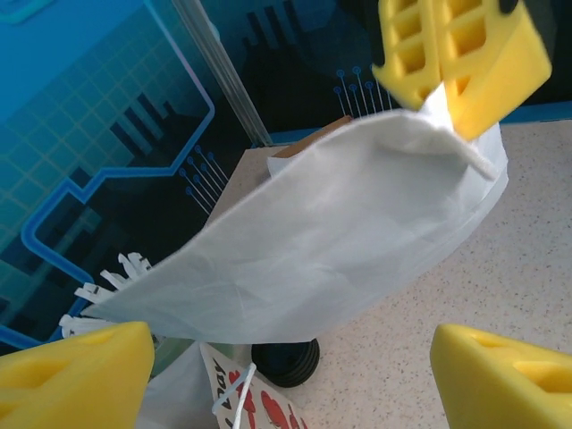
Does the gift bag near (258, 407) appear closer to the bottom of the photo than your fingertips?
yes
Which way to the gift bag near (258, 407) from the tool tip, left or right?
left
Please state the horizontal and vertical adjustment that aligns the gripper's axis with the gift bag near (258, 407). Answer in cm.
left by 2.9 cm, down by 23.3 cm
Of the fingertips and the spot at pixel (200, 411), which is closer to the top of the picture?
the fingertips
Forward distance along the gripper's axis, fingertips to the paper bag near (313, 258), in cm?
4.8 cm
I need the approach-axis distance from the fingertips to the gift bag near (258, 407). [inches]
5.4 in
